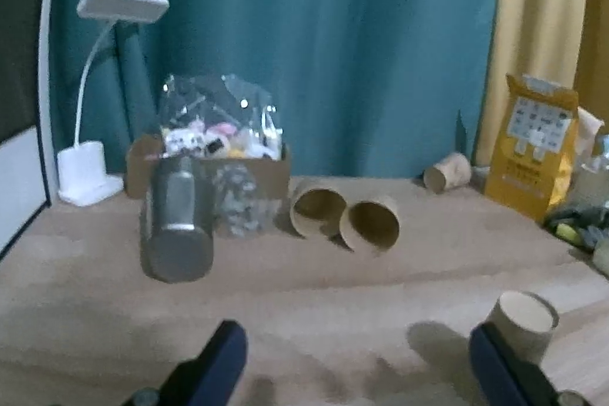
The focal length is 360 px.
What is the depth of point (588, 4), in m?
0.621
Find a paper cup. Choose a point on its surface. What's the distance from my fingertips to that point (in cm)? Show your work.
Where the fingertips would meet: pixel (354, 330), depth ≈ 13.1 cm
Paper cup: pixel (368, 222), depth ≈ 47.5 cm
Forward = object depth - fingertip depth = 47.5 - 13.1 = 34.4 cm
Right of the fingertips ≈ 1.8 cm
Down from the fingertips ≈ -5.2 cm
Distance = √(forward² + right² + down²) = √(34.4² + 1.8² + (-5.2)²) = 34.8 cm
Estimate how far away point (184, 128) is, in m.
0.482
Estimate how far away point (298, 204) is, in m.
0.459
